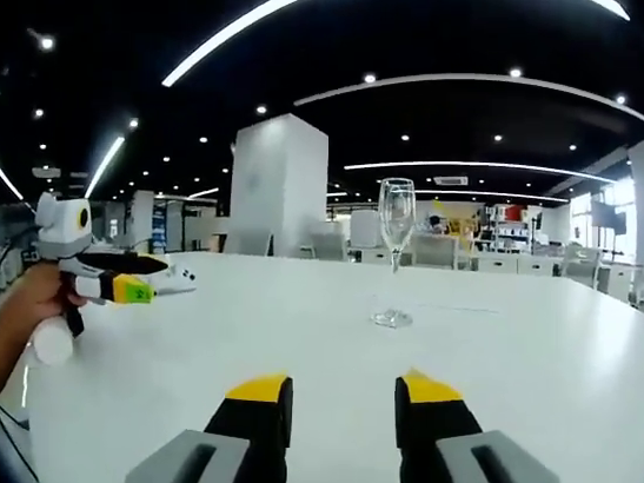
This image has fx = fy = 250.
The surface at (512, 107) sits 90.7 in from the camera.
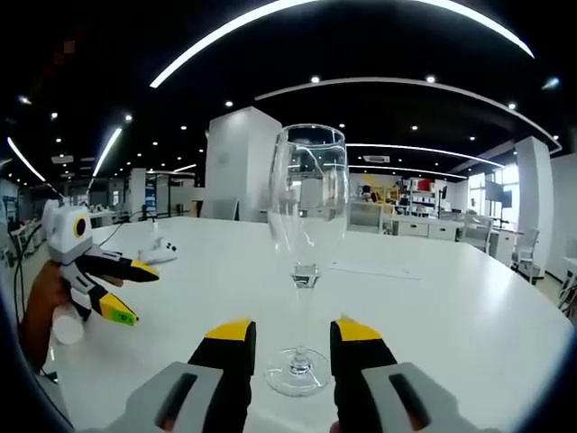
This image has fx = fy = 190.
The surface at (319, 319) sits 10.8 in from the camera.
